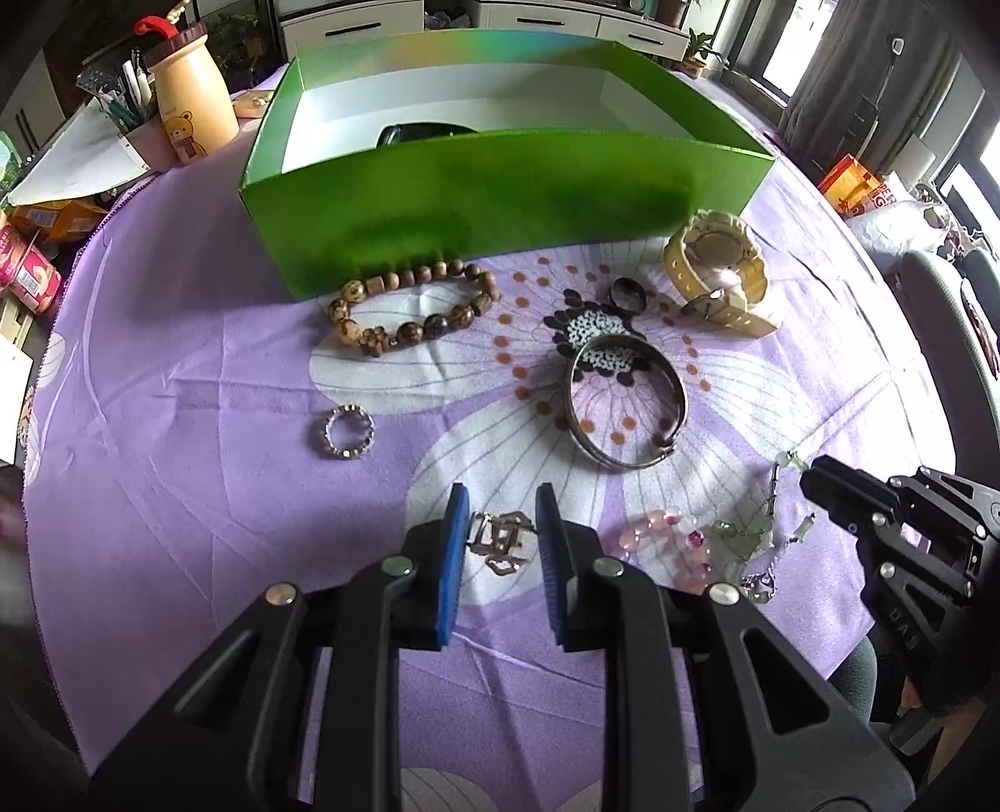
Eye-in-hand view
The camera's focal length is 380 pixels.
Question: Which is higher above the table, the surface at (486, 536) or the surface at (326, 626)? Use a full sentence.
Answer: Of the surface at (486, 536) and the surface at (326, 626), the surface at (326, 626) is higher.

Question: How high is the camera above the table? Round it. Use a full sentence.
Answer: The lens's height over the table is 0.14 m.

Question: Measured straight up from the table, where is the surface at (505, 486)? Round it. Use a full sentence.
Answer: The surface at (505, 486) is 0.00 m above the table.

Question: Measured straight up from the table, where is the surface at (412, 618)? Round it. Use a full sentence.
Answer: Measured up from the table, the surface at (412, 618) is at 0.06 m.

